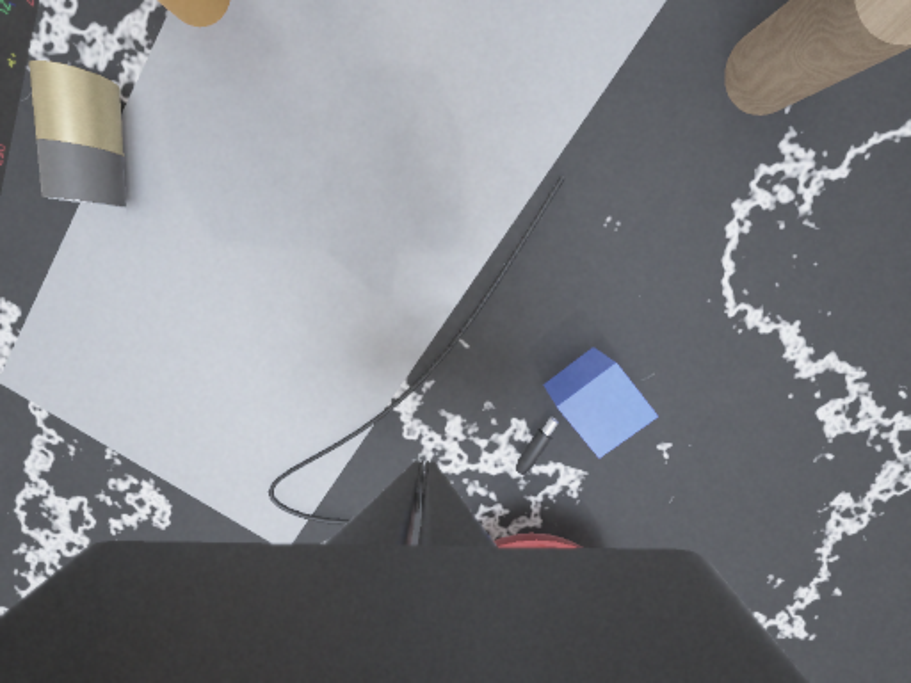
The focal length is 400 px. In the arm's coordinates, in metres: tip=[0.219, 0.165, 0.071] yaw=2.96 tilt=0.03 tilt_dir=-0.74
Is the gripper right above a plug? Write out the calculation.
Plug: pixel (536, 447)
Spot straight below the gripper: (439, 390)
Offset right in the image: about 0.060 m
Offset up in the image: about -0.032 m
Image right, in the arm's axes = (cos(yaw), sin(yaw)) = (cos(2.96), sin(2.96)) = (-0.984, 0.181)
Image up, in the arm's axes = (-sin(yaw), cos(yaw)) = (-0.181, -0.984)
Move = offset right * image right + offset up * image up = 0.060 * (-0.984, 0.181) + (-0.032) * (-0.181, -0.984) = (-0.053, 0.042) m
Target = tip + move = (0.219, 0.165) + (-0.053, 0.042) = (0.166, 0.207) m
Length of the move = sqrt((-0.053)^2 + 0.042^2) = 0.068 m
Lined up (within 0.02 m)? 0.068 >= 0.02, so no
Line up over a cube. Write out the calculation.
Cube: pixel (600, 401)
Spot straight below the gripper: (439, 390)
Offset right in the image: about 0.085 m
Offset up in the image: about 0.008 m (measured parallel to the ground, though from here the point appears below the landing spot)
Image right, in the arm's axes = (cos(yaw), sin(yaw)) = (cos(2.96), sin(2.96)) = (-0.984, 0.181)
Image up, in the arm's axes = (-sin(yaw), cos(yaw)) = (-0.181, -0.984)
Move = offset right * image right + offset up * image up = 0.085 * (-0.984, 0.181) + 0.008 * (-0.181, -0.984) = (-0.085, 0.008) m
Target = tip + move = (0.219, 0.165) + (-0.085, 0.008) = (0.134, 0.173) m
Length of the move = sqrt((-0.085)^2 + 0.008^2) = 0.085 m
Lined up before the move (within 0.02 m)? 0.085 >= 0.02, so no
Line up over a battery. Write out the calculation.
Battery: pixel (77, 134)
Spot straight below the gripper: (439, 390)
Offset right in the image: about -0.175 m
Offset up in the image: about 0.135 m
Image right, in the arm's axes = (cos(yaw), sin(yaw)) = (cos(2.96), sin(2.96)) = (-0.984, 0.181)
Image up, in the arm's axes = (-sin(yaw), cos(yaw)) = (-0.181, -0.984)
Move = offset right * image right + offset up * image up = -0.175 * (-0.984, 0.181) + 0.135 * (-0.181, -0.984) = (0.148, -0.165) m
Target = tip + move = (0.219, 0.165) + (0.148, -0.165) = (0.367, 0.000) m
Length of the move = sqrt(0.148^2 + (-0.165)^2) = 0.222 m
Lined up before the move (within 0.02 m)? 0.222 >= 0.02, so no
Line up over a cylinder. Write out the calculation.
Cylinder: pixel (814, 50)
Spot straight below the gripper: (439, 390)
Offset right in the image: about 0.152 m
Offset up in the image: about 0.164 m
Image right, in the arm's axes = (cos(yaw), sin(yaw)) = (cos(2.96), sin(2.96)) = (-0.984, 0.181)
Image up, in the arm's axes = (-sin(yaw), cos(yaw)) = (-0.181, -0.984)
Move = offset right * image right + offset up * image up = 0.152 * (-0.984, 0.181) + 0.164 * (-0.181, -0.984) = (-0.179, -0.134) m
Target = tip + move = (0.219, 0.165) + (-0.179, -0.134) = (0.040, 0.031) m
Length of the move = sqrt((-0.179)^2 + (-0.134)^2) = 0.224 m
Lined up before the move (within 0.02 m)? 0.224 >= 0.02, so no
